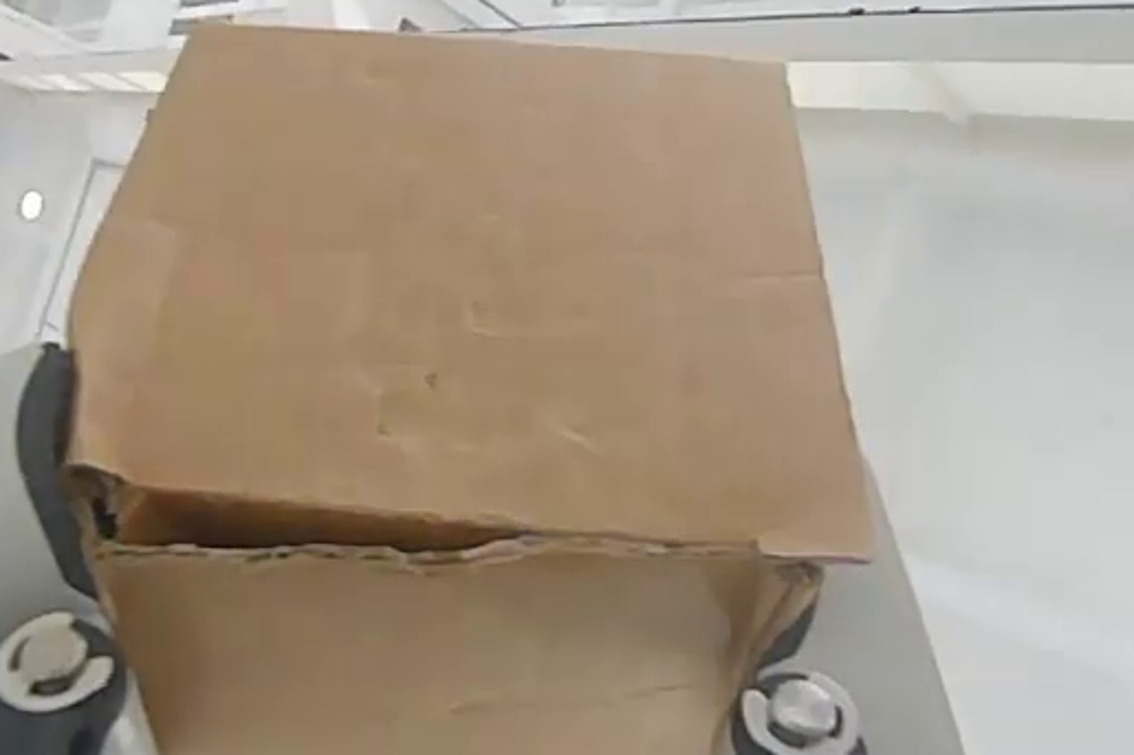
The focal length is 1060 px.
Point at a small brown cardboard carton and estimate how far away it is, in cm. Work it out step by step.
Location: (470, 458)
Edges: (76, 423), (861, 462)
Span in pixels = sqrt((861 - 76)**2 + (462 - 423)**2) = 786 px
True span ~ 7.1 cm
Distance from the camera = focal length * true span / span in pixels = 1060 * 7.1 / 786 = 9.6 cm
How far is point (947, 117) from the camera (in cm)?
563.2
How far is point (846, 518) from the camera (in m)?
0.091
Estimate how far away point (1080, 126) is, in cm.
518.7
